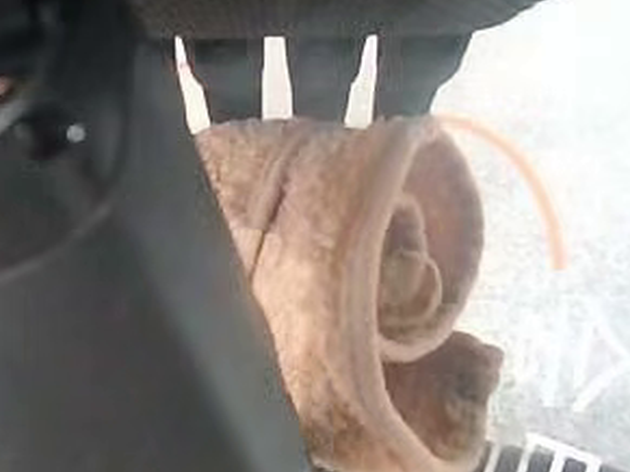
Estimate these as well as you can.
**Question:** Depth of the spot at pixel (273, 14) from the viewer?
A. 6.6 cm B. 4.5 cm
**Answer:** A.

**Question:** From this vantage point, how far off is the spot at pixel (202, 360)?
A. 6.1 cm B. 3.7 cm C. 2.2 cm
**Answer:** A.

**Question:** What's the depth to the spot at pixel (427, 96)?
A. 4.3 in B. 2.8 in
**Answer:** A.

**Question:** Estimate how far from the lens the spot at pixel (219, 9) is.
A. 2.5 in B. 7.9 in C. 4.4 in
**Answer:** A.

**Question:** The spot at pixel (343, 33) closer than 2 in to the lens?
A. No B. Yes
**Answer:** A.

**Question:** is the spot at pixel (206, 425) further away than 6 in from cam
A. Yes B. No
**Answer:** B.

